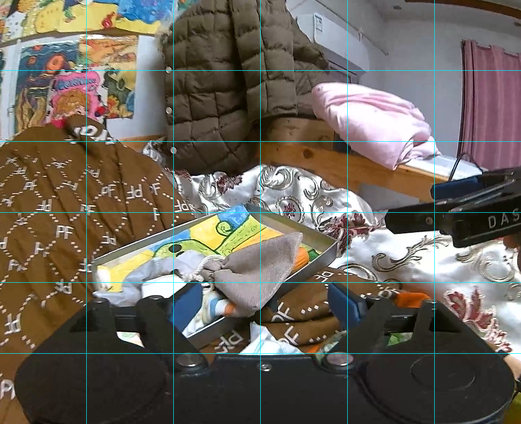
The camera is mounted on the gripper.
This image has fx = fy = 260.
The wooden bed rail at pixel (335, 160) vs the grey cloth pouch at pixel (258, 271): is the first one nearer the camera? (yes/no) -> No.
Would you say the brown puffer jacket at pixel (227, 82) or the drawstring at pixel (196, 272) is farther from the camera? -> brown puffer jacket
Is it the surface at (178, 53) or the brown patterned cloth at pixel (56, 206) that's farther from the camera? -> surface at (178, 53)
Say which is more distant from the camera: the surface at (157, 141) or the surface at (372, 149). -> surface at (157, 141)
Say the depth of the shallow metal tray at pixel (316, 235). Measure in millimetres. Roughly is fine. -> 425
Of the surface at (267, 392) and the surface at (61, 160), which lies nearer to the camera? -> surface at (267, 392)
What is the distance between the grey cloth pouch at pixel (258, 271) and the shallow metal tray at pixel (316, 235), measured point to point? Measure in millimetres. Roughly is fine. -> 169
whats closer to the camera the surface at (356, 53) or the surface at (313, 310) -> surface at (313, 310)
